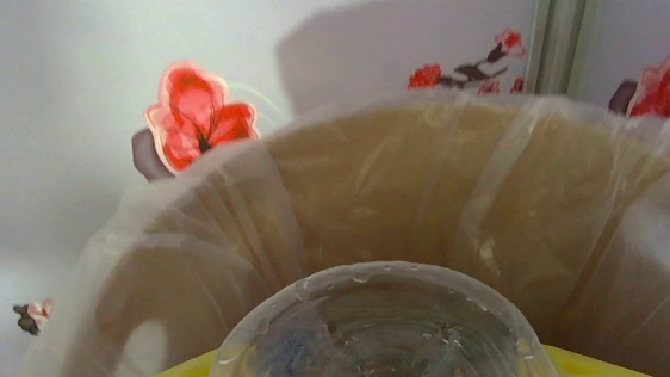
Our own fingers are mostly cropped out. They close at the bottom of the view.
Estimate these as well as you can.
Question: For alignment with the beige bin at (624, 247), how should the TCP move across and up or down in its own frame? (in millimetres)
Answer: right by 98 millimetres; down by 31 millimetres

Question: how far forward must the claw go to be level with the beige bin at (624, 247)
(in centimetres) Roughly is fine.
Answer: around 10 centimetres

